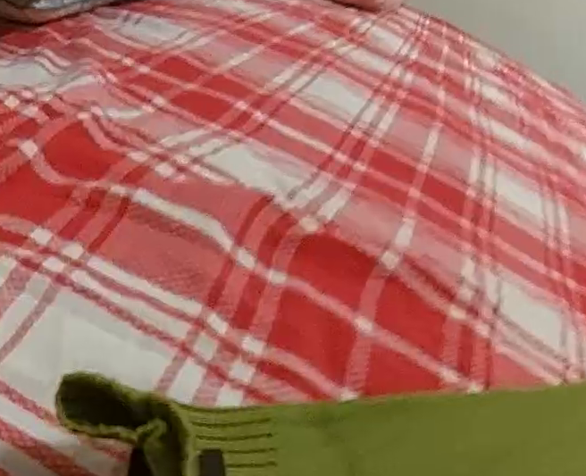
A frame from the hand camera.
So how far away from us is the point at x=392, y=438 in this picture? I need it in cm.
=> About 16 cm.
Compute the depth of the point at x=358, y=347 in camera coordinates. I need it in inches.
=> About 8 in.
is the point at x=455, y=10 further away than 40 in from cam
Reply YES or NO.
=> YES.
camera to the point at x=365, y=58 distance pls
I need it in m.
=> About 0.57 m.
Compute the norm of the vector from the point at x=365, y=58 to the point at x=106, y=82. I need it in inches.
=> About 13 in.
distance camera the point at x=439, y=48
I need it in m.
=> About 0.81 m.
